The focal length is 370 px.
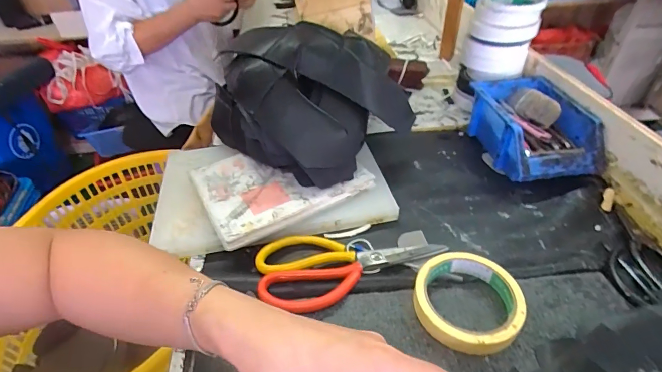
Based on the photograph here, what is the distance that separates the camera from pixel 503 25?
1.929 feet

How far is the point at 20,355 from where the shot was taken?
0.76 metres

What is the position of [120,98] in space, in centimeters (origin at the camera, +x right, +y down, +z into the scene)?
(-104.3, -43.3, 182.8)

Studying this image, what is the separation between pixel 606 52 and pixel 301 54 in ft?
8.26

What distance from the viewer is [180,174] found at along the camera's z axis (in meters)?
0.51

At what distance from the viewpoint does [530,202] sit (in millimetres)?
479

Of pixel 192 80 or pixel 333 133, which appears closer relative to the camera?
pixel 333 133

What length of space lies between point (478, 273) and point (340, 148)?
22.5cm

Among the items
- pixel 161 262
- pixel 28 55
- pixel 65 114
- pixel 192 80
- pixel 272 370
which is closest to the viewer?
pixel 272 370

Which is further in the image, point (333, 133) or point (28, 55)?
point (28, 55)

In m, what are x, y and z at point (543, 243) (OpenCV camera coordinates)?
(0.244, 0.067, 0.425)

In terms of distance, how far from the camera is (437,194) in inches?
19.77

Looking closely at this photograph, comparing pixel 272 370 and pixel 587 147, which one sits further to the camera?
pixel 587 147

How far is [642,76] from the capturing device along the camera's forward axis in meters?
2.17

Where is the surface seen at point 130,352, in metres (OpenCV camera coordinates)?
(-0.409, 0.339, 0.754)

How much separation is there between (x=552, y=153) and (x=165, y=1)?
35.67 inches

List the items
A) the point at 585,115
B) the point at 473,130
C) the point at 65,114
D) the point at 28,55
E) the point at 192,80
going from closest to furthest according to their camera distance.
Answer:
the point at 585,115 < the point at 473,130 < the point at 192,80 < the point at 28,55 < the point at 65,114

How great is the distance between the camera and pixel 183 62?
3.418ft

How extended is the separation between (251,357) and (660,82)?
2853mm

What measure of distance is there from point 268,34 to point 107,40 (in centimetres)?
52.6

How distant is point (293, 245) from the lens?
43.3 centimetres

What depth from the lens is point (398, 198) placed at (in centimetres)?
50.7

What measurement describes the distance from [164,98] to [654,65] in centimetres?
258.5
